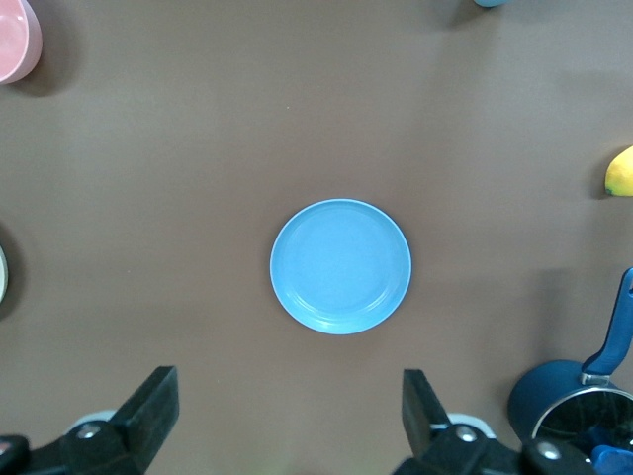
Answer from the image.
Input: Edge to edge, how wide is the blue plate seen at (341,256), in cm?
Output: 20.1
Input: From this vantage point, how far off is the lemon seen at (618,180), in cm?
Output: 50.1
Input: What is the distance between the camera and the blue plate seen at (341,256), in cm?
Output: 55.6
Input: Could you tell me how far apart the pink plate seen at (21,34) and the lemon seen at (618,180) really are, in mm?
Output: 807
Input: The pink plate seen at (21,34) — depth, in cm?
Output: 49.6
